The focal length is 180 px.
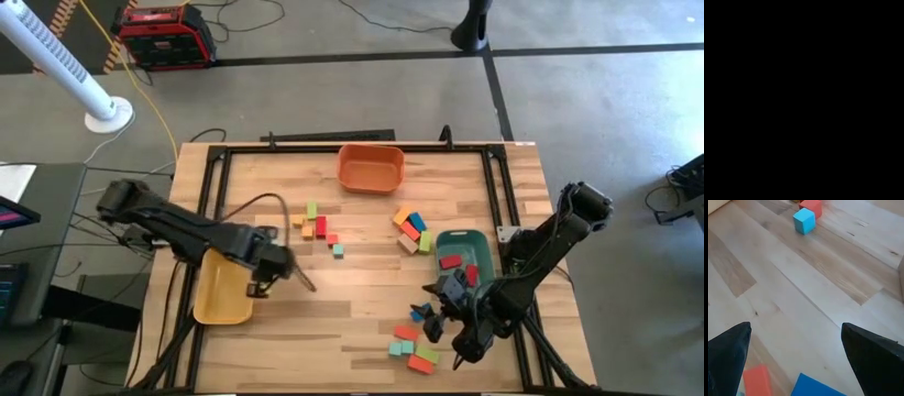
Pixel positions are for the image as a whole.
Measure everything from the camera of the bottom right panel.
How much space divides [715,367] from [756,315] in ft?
0.710

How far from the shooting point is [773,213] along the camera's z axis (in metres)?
0.395

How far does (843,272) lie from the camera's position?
29.0 cm

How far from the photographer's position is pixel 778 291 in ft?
0.946

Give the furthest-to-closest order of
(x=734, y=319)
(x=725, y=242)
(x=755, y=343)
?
(x=725, y=242) → (x=734, y=319) → (x=755, y=343)

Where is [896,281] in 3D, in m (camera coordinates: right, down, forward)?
(0.127, -0.023, 0.271)

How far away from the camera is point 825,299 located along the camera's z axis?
271 millimetres

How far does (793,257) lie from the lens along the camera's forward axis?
0.320 meters

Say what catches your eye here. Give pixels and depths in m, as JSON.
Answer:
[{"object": "desk", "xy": [782, 281], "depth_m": 0.297}, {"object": "red block", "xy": [758, 379], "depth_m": 0.207}]

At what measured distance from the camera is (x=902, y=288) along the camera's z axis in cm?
25.9

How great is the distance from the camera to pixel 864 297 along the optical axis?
26.5 cm

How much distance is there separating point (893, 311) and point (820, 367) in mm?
120

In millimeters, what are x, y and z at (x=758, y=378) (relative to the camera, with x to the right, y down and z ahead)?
(-58, 99, 208)

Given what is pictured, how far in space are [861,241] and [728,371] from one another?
0.304m

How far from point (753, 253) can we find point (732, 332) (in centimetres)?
28.7

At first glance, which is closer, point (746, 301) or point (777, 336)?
point (777, 336)

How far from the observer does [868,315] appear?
251 millimetres

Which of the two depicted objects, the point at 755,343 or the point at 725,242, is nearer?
the point at 755,343
